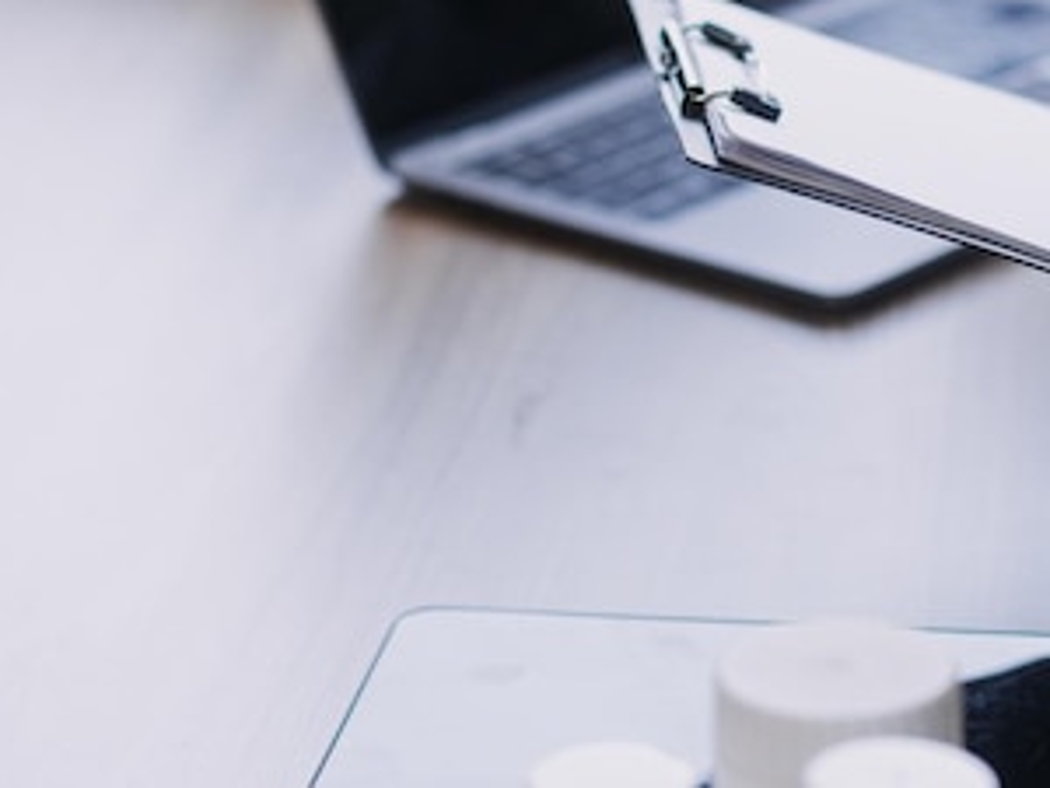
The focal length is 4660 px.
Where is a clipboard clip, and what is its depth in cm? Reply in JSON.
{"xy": [694, 68], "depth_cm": 130.0}
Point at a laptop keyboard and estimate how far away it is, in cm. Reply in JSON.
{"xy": [904, 26], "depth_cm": 177.2}
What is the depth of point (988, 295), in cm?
153.6
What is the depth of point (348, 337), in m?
1.498
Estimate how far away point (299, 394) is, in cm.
145.2
